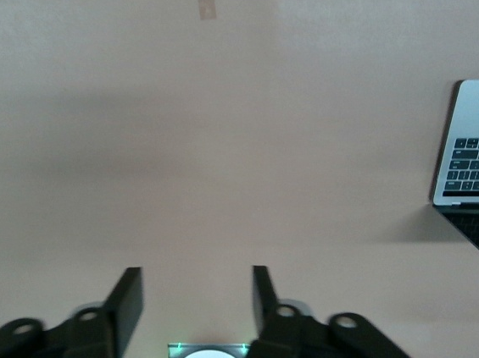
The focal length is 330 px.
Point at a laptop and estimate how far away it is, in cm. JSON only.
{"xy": [459, 188], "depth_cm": 54.7}
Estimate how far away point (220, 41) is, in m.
0.484
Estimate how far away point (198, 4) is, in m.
0.468
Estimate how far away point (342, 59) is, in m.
0.489
